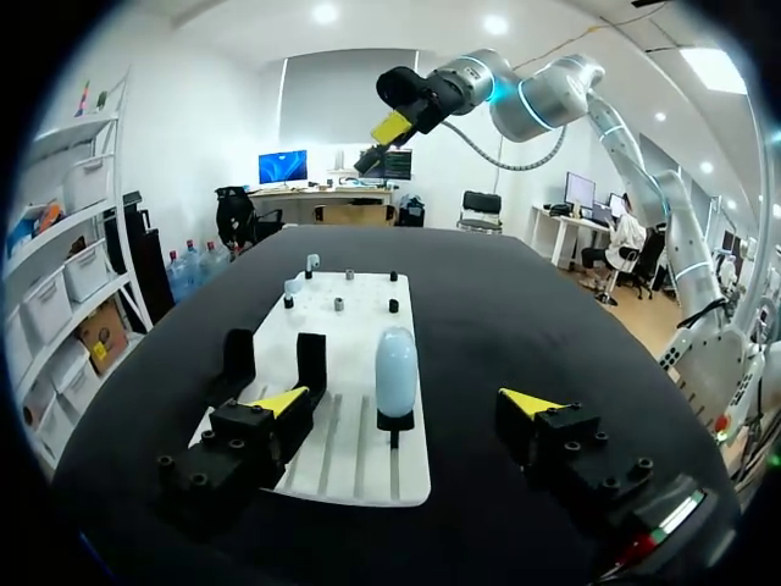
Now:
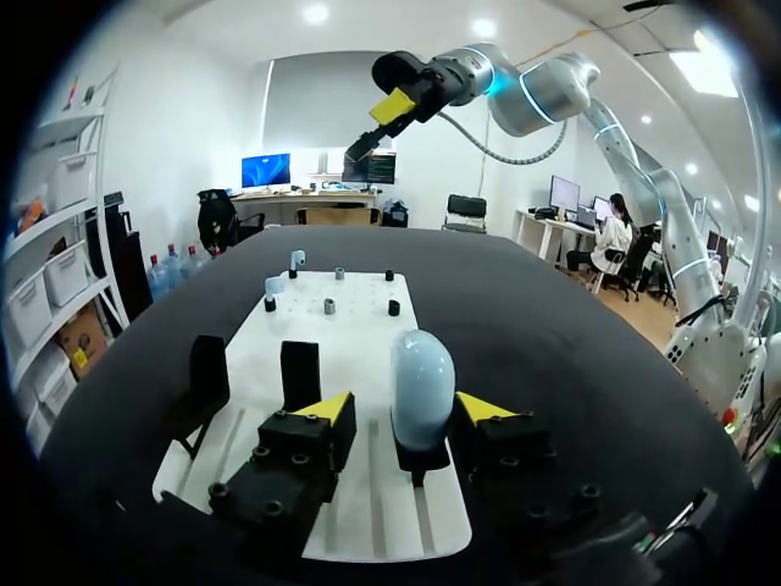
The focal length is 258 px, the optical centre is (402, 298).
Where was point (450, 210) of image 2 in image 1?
[466, 206]
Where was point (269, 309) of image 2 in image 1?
[287, 306]
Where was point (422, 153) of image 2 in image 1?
[437, 149]
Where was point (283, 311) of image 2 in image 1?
[300, 308]
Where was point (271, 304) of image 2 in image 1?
[289, 302]
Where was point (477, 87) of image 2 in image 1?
[477, 97]
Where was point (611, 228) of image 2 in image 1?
[626, 226]
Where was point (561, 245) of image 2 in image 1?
[577, 242]
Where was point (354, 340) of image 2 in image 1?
[358, 333]
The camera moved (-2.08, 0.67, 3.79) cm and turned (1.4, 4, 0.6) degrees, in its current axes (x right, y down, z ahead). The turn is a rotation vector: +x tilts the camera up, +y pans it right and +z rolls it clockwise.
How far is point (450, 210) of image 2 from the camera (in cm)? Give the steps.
Match in image 1: (466, 206)
Lens distortion: small
Corrected for the turn = (466, 206) rotated by (-1.4, -4, -0.6) degrees = (446, 214)
Parallax in x = 446 - 450 = -4 px, too small to triangulate
Depth by eye ~ 201.5 cm
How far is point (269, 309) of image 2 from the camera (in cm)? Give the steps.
Match in image 1: (287, 306)
Lens distortion: too large to triangulate
Depth by eye ~ 22.1 cm
